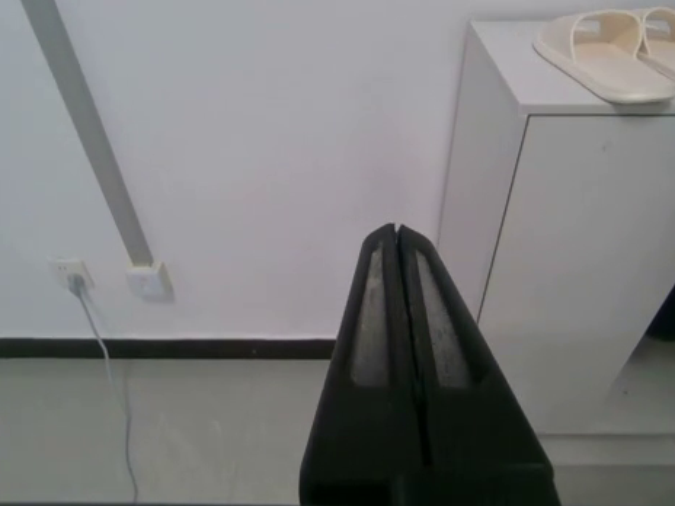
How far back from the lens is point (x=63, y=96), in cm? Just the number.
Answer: 67.1
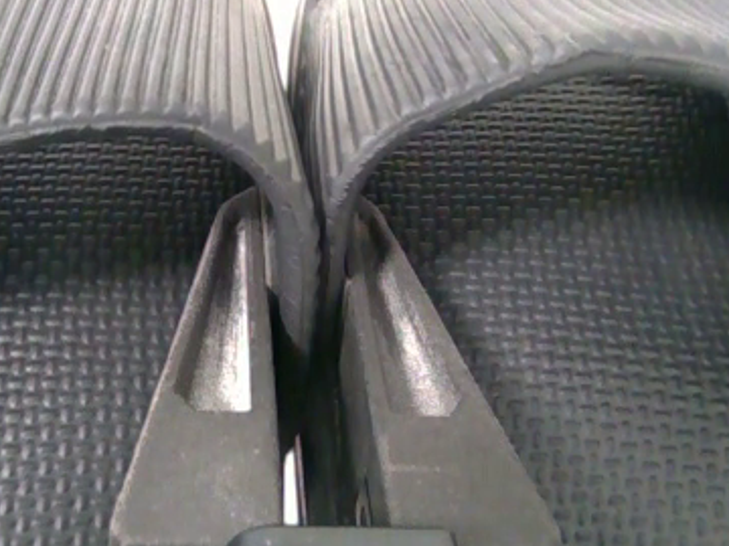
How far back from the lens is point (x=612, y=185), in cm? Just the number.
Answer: 13.8
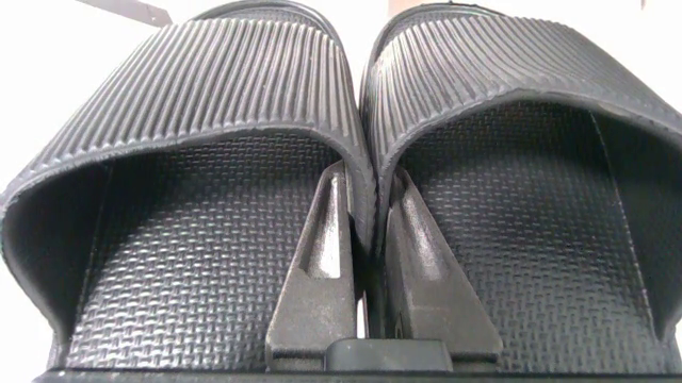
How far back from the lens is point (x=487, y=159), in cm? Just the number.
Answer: 13.9
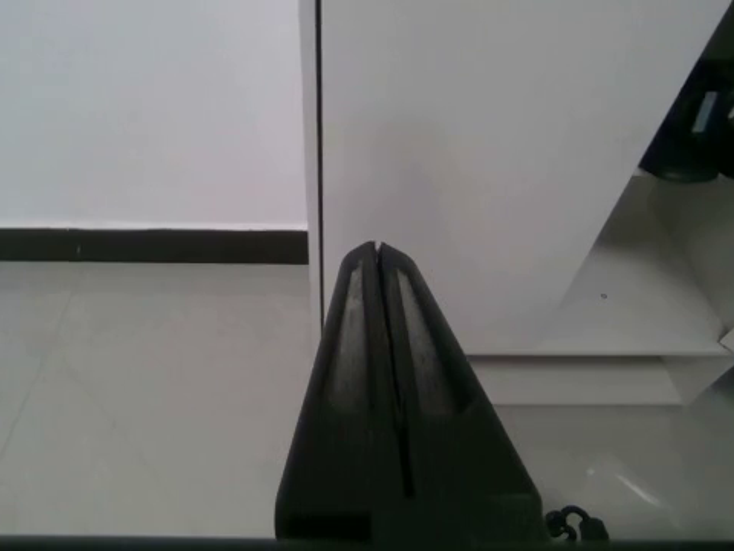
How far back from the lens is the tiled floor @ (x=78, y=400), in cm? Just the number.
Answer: 59.8
